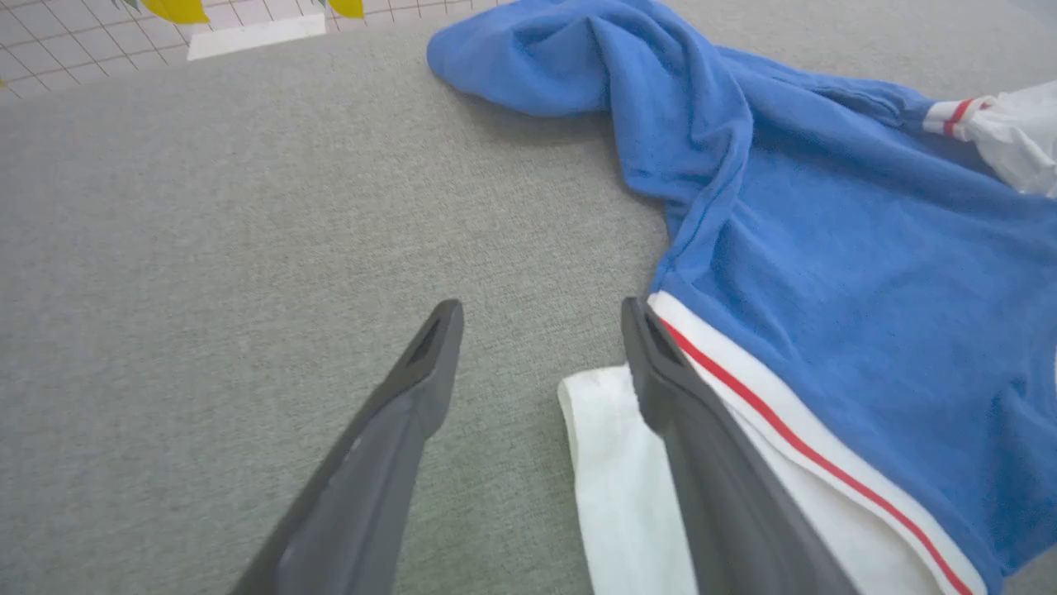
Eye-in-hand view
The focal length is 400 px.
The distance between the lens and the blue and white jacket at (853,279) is 17.6 cm.
